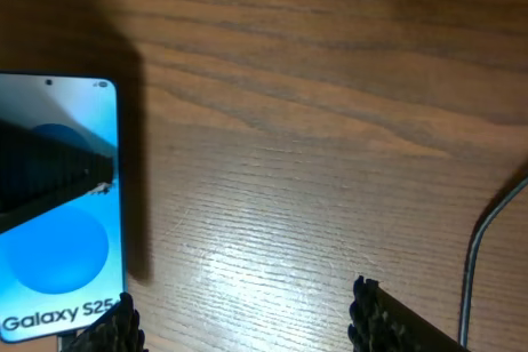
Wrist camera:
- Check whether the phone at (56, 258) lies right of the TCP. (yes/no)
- no
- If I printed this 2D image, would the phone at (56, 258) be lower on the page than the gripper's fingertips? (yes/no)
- No.
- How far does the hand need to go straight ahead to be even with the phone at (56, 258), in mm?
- About 114 mm, forward only.
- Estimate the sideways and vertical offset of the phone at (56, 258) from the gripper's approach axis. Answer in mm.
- It's 108 mm left and 60 mm down.
